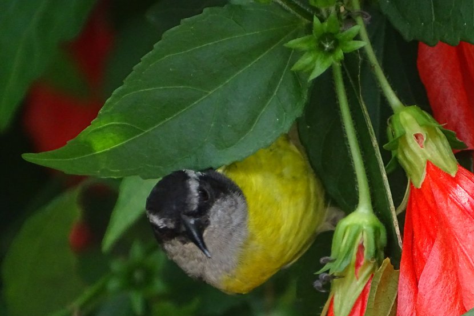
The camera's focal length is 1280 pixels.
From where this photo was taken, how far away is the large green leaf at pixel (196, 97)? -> Roughly 23 cm.
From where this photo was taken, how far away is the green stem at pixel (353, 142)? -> Roughly 24 cm.
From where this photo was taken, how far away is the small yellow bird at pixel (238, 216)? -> Roughly 34 cm.
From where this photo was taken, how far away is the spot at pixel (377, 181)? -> Roughly 24 cm.
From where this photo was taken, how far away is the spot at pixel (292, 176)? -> Roughly 32 cm.
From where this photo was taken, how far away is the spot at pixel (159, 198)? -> Roughly 32 cm.
